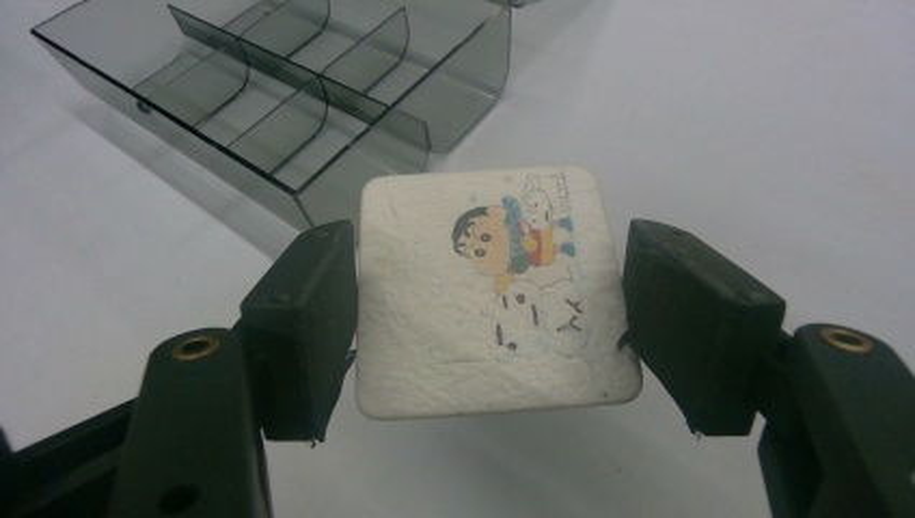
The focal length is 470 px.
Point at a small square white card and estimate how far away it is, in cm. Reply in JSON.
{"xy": [493, 305], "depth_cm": 9.2}
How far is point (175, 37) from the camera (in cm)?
25.7
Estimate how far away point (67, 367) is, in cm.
16.8
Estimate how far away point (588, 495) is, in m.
0.13
